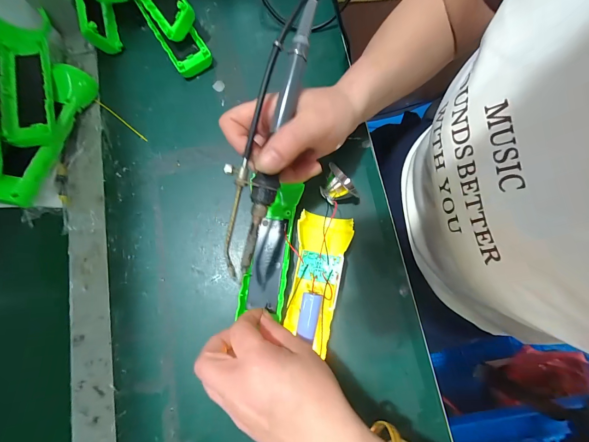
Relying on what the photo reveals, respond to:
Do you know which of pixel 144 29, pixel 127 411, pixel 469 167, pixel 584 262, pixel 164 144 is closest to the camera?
pixel 584 262

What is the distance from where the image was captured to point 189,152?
0.318 m

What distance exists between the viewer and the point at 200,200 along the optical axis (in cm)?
30.6

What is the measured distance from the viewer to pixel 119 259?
29.6cm

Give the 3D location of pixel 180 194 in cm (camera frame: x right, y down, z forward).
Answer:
(-12.4, -2.9, 30.8)

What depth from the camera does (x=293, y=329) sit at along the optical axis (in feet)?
0.878

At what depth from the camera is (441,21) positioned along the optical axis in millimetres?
276

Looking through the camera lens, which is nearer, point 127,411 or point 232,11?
point 127,411

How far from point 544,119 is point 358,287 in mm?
191

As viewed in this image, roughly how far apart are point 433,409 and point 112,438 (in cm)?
29.6

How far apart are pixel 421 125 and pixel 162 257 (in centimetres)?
38.1

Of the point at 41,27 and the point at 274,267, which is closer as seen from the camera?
the point at 274,267

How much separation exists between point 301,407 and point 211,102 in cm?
31.8

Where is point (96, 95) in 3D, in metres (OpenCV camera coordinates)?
(-0.235, -0.148, 0.335)

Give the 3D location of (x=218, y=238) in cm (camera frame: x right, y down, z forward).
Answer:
(-7.9, 1.8, 29.3)

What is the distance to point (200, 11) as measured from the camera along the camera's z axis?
35.7 cm

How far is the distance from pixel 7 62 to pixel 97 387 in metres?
0.348

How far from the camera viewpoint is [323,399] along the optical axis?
0.601ft

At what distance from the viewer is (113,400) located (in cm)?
26.9

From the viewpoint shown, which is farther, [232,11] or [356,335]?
[232,11]

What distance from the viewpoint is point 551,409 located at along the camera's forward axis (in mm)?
425

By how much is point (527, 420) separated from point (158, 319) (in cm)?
54.4

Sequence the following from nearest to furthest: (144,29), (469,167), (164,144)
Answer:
(469,167) < (164,144) < (144,29)
